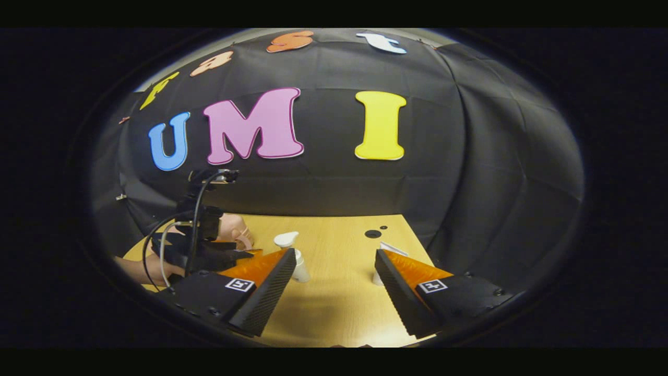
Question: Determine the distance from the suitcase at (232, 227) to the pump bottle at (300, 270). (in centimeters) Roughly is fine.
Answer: 24

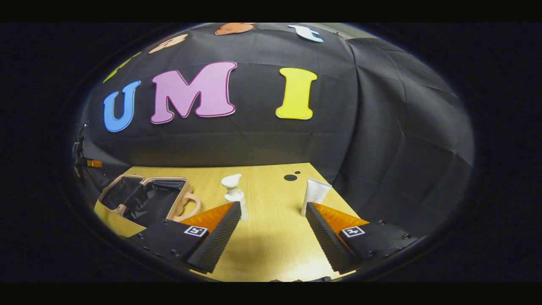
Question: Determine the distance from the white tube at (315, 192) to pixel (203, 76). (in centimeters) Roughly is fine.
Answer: 57

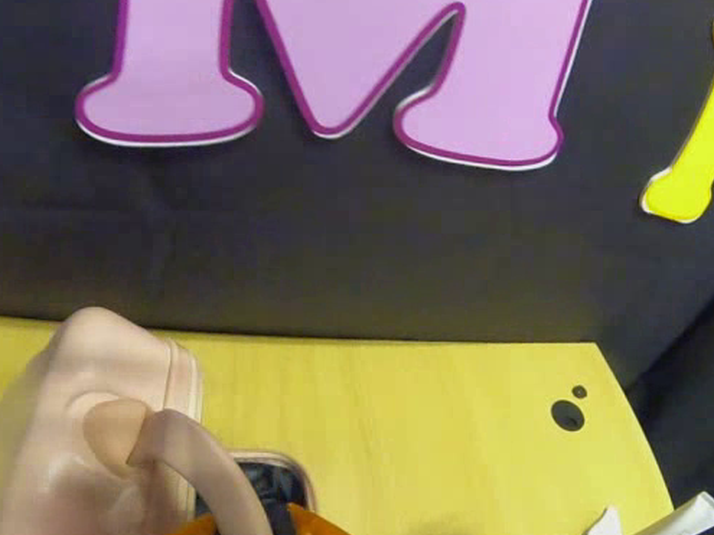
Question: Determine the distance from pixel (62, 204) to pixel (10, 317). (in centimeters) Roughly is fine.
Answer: 32

